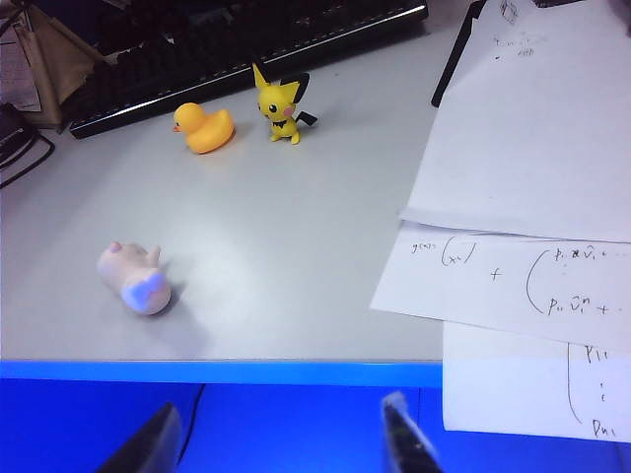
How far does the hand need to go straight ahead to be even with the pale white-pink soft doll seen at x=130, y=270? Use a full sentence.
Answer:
The approach depth from the fingertips to the pale white-pink soft doll seen at x=130, y=270 is about 159 mm.
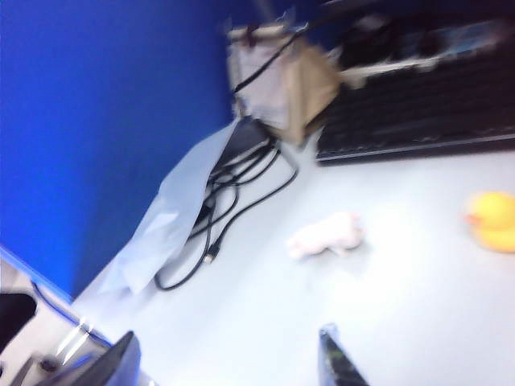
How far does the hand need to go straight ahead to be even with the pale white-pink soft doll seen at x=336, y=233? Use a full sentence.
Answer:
The approach depth from the fingertips to the pale white-pink soft doll seen at x=336, y=233 is about 213 mm.
